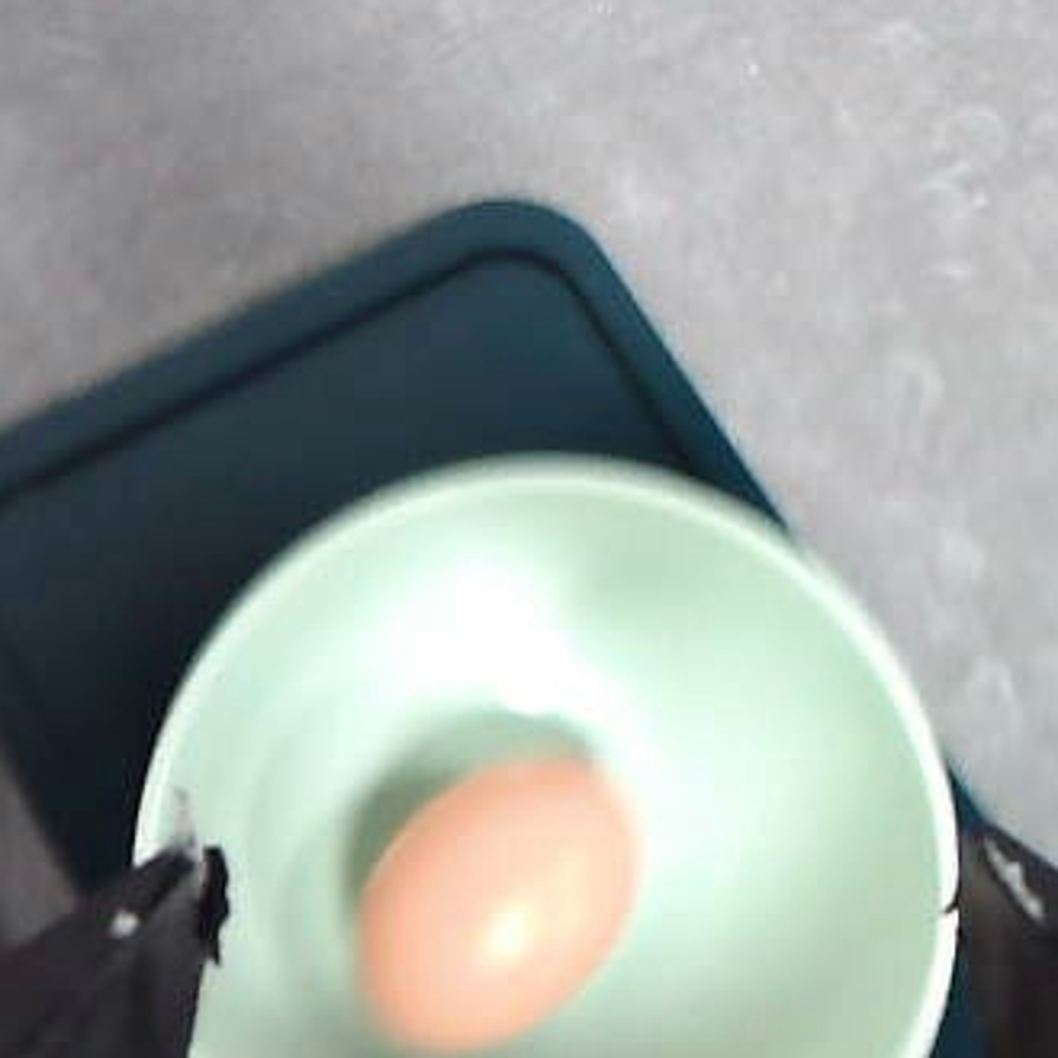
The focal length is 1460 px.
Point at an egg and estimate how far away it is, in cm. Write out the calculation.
Position in the image: (500, 895)
Edge pixels: (365, 997), (624, 812)
Apparent span = √((624 − 365)² + (997 − 812)²) = 318 px
Physical span ≈ 6.0 cm
Distance = focal length × physical span ÷ apparent span = 1460 × 6.0 ÷ 318 = 27.5 cm
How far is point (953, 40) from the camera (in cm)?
36.5
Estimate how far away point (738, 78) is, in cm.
35.5
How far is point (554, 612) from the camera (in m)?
0.282
